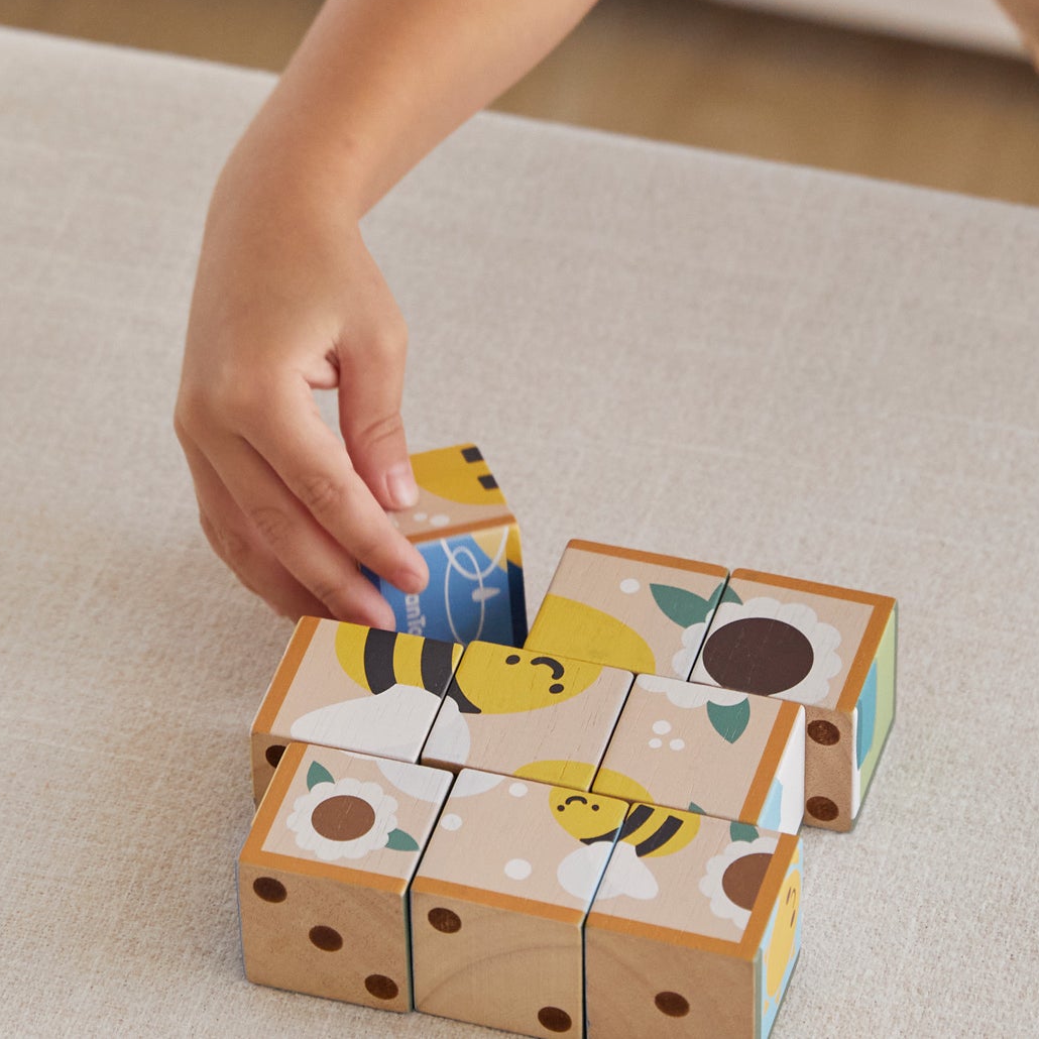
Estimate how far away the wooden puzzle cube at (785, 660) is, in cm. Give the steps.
Edges: (811, 581), (811, 825)
Actual span ≈ 5.6 cm
Span in the image = 825 − 581 = 244 px
Focal length ≈ 5380 px
Distance = focal length × actual span ÷ span in the image = 5380 × 5.6 ÷ 244 = 123.5 cm
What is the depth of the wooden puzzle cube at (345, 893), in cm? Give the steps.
Edges: (357, 753), (314, 995)
Actual span ≈ 5.5 cm
Span in the image = √((357 − 314)² + (995 − 753)²) = 246 px
Distance = focal length × actual span ÷ span in the image = 5380 × 5.5 ÷ 246 = 120.3 cm
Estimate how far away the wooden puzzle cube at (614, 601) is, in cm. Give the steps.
Edges: (548, 590), (708, 625)
Actual span ≈ 3.8 cm
Span in the image = √((708 − 548)² + (625 − 590)²) = 164 px
Distance = focal length × actual span ÷ span in the image = 5380 × 3.8 ÷ 164 = 124.7 cm
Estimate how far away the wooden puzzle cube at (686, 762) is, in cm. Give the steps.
Edges: (612, 732), (804, 773)
Actual span ≈ 4.4 cm
Span in the image = √((804 − 612)² + (773 − 732)²) = 196 px
Distance = focal length × actual span ÷ span in the image = 5380 × 4.4 ÷ 196 = 120.8 cm
